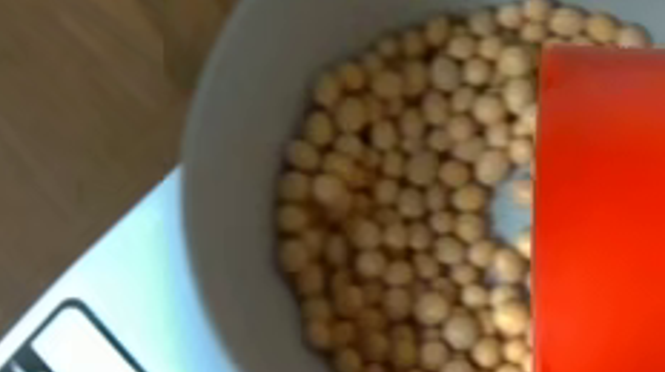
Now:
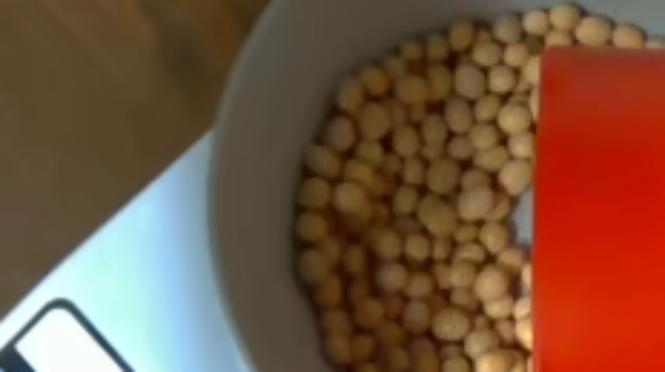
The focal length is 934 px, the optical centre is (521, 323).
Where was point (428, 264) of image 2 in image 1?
[408, 253]
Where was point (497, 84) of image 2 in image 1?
[472, 76]
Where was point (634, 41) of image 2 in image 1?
[609, 30]
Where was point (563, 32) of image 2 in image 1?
[537, 25]
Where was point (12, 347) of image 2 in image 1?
[29, 345]
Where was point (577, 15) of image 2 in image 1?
[550, 7]
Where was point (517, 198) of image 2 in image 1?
[493, 189]
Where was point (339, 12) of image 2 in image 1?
[311, 11]
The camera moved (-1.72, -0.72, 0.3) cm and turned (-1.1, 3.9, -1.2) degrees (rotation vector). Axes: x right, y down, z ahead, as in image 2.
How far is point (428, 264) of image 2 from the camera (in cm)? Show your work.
In image 1: (408, 253)
Lens distortion: small
With the camera's turn undone = (408, 253) rotated by (1.1, -3.9, 1.2) degrees = (344, 231)
Shift in x = 344 − 428 = -84 px
Pixels from centre = 344 − 521 = -177 px
Depth = (focal length × move right − pixels from centre × move ahead) / shift = (934 × (-1.72) − (-177) × 0.3) / (-84) = (-1606.48 − (-53.1)) / (-84) = -1553.38 / (-84) = 18.5 cm
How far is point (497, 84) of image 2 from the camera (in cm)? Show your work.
In image 1: (472, 76)
Lens distortion: small
With the camera's turn undone = (472, 76) rotated by (1.1, -3.9, 1.2) degrees = (413, 54)
Shift in x = 413 − 497 = -84 px
Pixels from centre = 413 − 521 = -108 px
Depth = (focal length × move right − pixels from centre × move ahead) / shift = (934 × (-1.72) − (-108) × 0.3) / (-84) = (-1606.48 − (-32.4)) / (-84) = -1574.08 / (-84) = 18.7 cm
